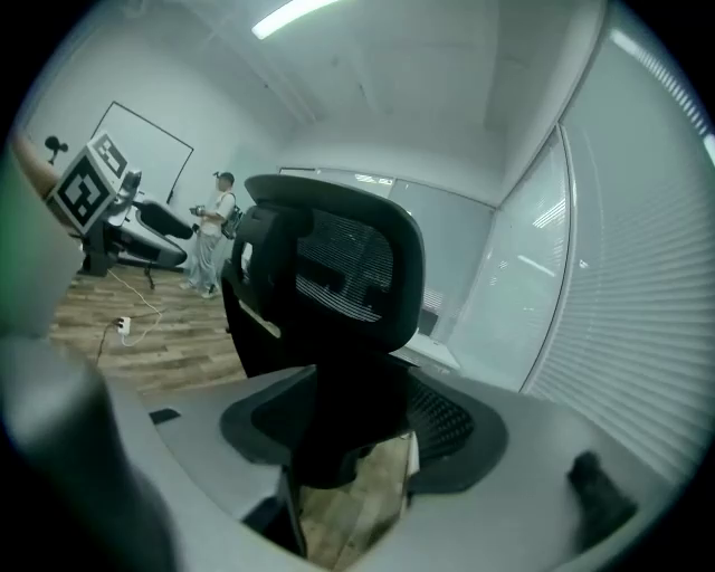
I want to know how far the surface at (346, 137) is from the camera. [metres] 2.31 meters
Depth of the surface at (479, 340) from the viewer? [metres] 1.00 meters
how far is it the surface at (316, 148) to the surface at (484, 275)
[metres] 3.23 meters
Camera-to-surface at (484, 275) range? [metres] 1.41 meters
